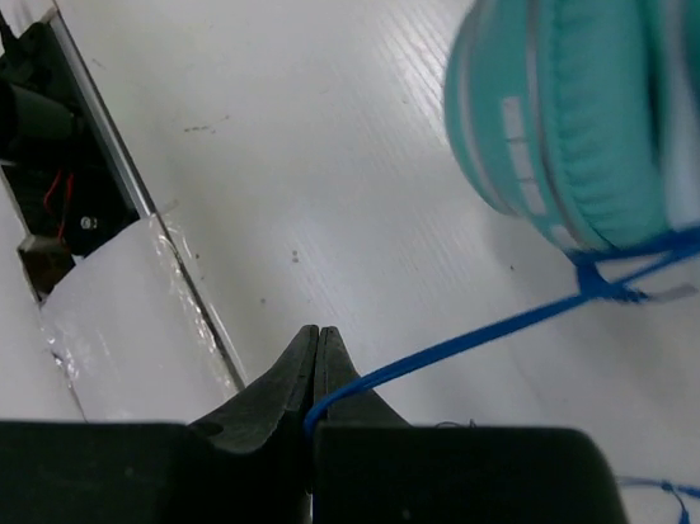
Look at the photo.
> What depth does the camera see the teal ear cup at <569, 124> at? Roughly is fine. Say it as you would aloud.
Eleven centimetres.
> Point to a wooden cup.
No wooden cup in view.
